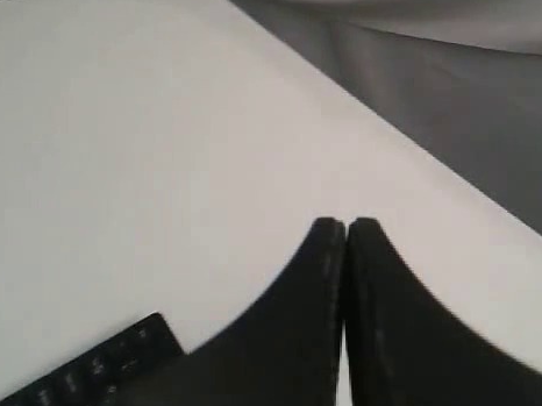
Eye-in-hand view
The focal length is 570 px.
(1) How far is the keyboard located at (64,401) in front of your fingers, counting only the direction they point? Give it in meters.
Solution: approximately 0.224 m
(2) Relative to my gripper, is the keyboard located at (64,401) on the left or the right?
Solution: left
